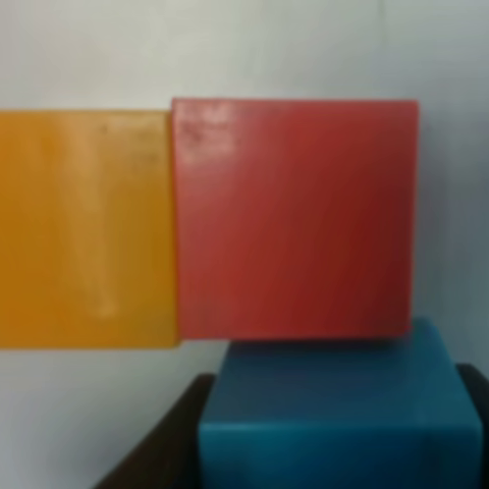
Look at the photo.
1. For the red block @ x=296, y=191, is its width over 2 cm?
Yes
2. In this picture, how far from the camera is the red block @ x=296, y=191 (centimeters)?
10.1 cm
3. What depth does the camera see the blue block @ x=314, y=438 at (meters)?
0.099 m
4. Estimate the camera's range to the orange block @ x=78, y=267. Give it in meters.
0.105 m
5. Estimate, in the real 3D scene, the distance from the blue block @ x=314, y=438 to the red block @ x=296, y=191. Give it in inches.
1.6 in
